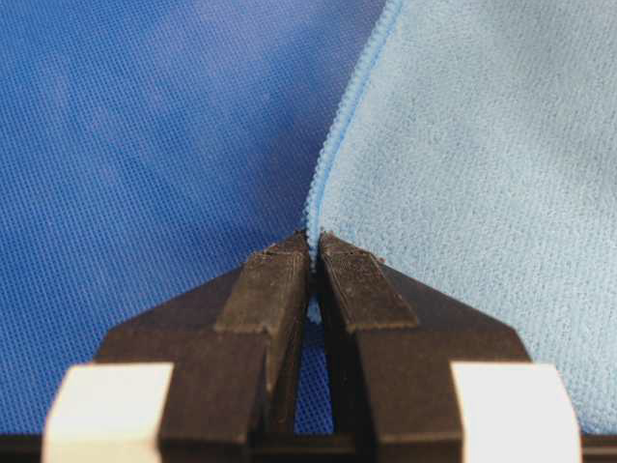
Q: Give me the range from the camera to the spot at pixel x=572, y=287. Give it in mm.
A: 172
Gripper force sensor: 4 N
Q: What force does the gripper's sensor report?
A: 4 N
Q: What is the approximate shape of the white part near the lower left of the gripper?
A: Roughly four-sided
Q: camera to the spot at pixel x=65, y=37 distance pls
Give it in mm.
A: 201
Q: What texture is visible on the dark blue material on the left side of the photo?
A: A fine, mesh-like weave
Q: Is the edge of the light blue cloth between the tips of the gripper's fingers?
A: Yes, the edge of the light blue cloth is between the fingertips.
Q: So how far away from us is the towel at x=483, y=192 in this picture? Give it in mm.
A: 179
